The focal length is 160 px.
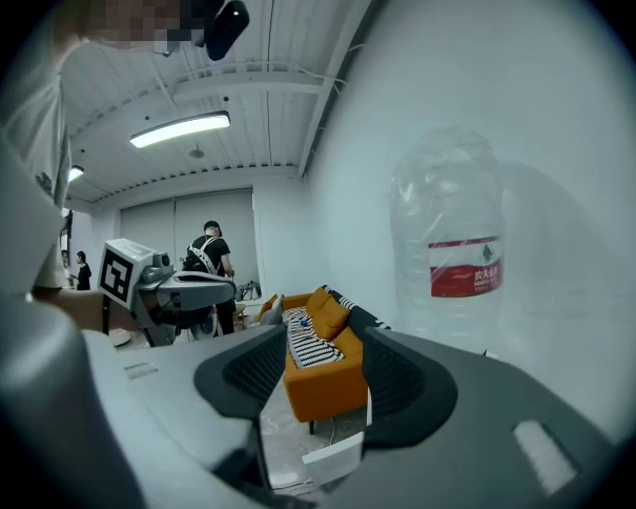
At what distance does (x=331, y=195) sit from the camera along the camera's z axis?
170.1cm

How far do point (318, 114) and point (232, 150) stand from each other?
1.520m

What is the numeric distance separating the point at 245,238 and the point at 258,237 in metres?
0.343

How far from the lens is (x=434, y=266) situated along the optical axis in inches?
9.62

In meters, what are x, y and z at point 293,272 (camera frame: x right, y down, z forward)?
(-0.434, 0.330, 2.824)

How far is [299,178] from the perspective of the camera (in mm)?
2911

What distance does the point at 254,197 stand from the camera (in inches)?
108.09

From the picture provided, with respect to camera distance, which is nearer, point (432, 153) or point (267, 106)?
point (432, 153)

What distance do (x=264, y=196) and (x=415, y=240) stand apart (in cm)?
297.0

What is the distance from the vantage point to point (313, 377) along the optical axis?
27.74 inches

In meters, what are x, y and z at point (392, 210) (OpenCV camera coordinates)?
(0.174, -0.102, 0.340)

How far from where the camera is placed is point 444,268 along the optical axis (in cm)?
23.1

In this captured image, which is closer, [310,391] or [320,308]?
[310,391]

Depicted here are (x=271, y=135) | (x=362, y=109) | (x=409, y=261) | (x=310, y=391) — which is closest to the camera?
(x=409, y=261)

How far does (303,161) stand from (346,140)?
4.466 feet

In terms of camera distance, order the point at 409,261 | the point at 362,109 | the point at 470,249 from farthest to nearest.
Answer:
the point at 362,109 > the point at 409,261 > the point at 470,249

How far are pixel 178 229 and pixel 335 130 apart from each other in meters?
3.303

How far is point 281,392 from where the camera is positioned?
111.1cm

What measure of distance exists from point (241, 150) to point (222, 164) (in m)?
0.555

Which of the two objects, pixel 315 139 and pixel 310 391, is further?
pixel 315 139

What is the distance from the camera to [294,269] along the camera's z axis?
283.0 centimetres

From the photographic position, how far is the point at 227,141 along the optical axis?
1.827m

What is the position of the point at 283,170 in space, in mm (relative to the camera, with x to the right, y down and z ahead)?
(-684, -1613, 2821)
